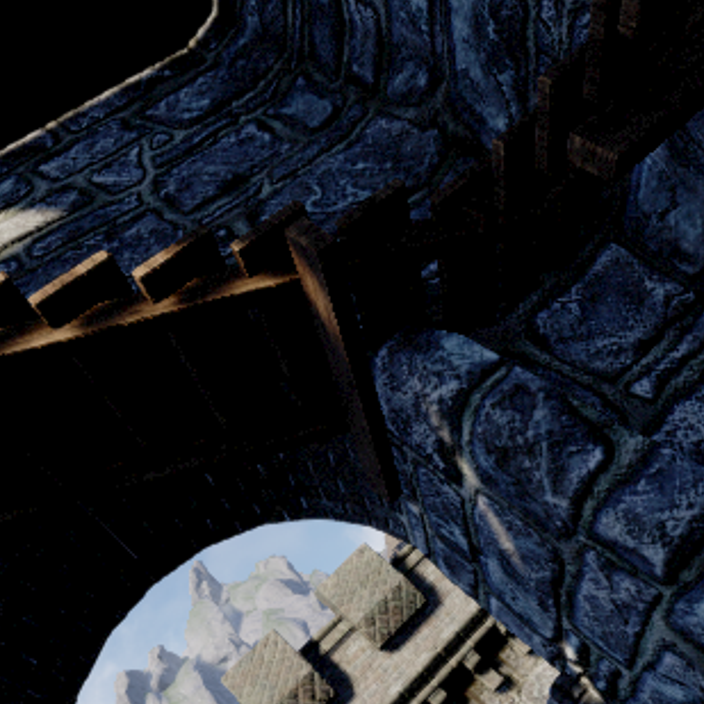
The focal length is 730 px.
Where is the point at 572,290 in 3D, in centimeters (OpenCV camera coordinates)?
(116, -30, 374)

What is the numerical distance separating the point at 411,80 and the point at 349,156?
1.83 ft

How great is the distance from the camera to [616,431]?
113 inches

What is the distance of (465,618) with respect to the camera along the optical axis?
1386 cm

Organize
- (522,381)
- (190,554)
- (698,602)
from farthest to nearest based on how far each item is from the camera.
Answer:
(190,554), (522,381), (698,602)

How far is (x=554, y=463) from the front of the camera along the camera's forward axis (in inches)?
112

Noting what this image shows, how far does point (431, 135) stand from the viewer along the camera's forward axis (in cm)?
460

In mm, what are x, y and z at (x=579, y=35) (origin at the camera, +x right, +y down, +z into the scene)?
(1083, -1426, 3546)

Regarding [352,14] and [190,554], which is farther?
[190,554]

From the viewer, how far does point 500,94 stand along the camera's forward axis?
13.7ft

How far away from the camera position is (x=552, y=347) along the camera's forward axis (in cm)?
352

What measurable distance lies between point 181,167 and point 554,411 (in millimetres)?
2988

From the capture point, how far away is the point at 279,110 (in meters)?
5.18

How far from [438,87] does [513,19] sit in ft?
2.46

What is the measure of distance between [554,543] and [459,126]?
2525 mm

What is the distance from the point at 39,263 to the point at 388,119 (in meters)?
2.18

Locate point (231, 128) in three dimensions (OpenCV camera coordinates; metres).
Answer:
(-0.70, -1.34, 5.13)

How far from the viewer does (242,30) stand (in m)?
5.66

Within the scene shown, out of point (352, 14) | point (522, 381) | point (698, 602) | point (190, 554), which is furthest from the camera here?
point (190, 554)

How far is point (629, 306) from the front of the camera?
3605 millimetres

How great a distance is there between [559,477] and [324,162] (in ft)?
8.77

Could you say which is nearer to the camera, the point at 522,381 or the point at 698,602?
the point at 698,602

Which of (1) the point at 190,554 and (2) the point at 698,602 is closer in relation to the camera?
(2) the point at 698,602
